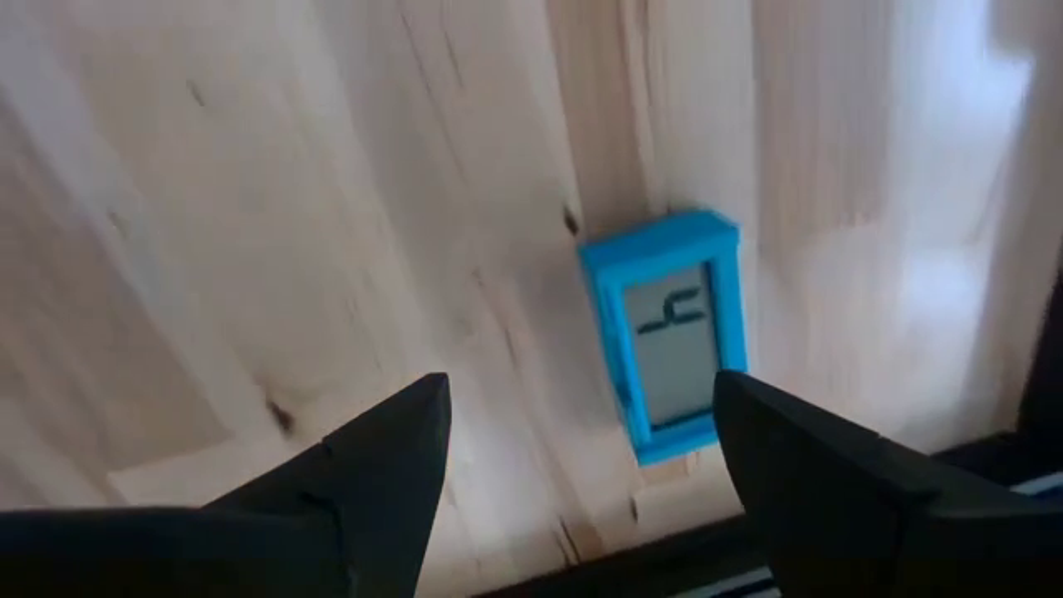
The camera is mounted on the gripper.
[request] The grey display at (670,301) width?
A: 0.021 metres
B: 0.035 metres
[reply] A: 0.021 metres
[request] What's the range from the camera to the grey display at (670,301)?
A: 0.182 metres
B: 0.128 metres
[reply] B: 0.128 metres
